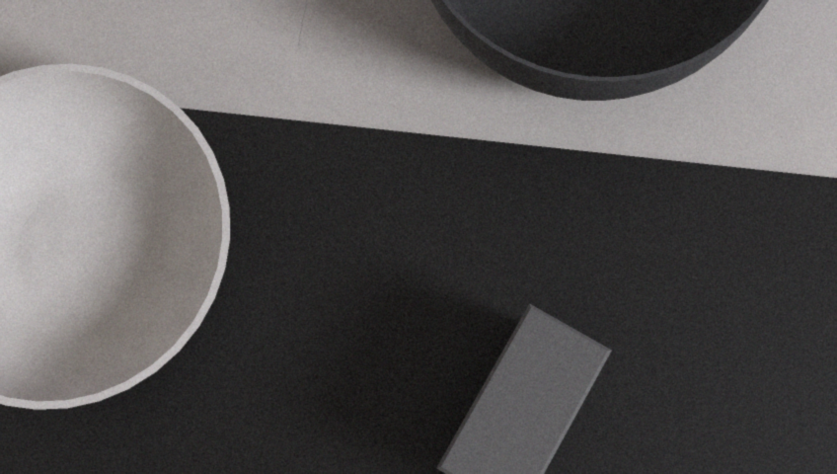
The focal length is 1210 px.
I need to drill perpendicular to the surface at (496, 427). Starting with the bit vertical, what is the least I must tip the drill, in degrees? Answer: 0
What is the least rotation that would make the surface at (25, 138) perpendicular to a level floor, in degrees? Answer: 46
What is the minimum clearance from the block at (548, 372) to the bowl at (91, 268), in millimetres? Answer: 104
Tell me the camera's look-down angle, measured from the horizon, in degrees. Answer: 79
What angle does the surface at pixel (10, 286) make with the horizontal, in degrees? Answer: 3
